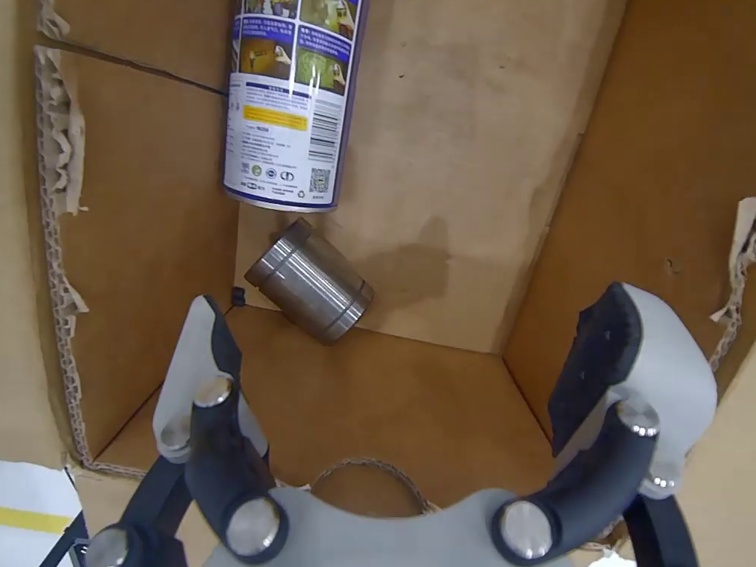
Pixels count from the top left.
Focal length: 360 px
Quick one: is the short metal cylinder under 10cm wide? Answer in JSON.
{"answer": true}
At what distance from the camera does the white-and-blue spray can appear, in cm? Answer in JSON.
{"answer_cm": 16.0}
Next, the distance between the white-and-blue spray can seen at (290, 61) and the short metal cylinder seen at (311, 291). (in cm) Answer in JSON.
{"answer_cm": 12.1}
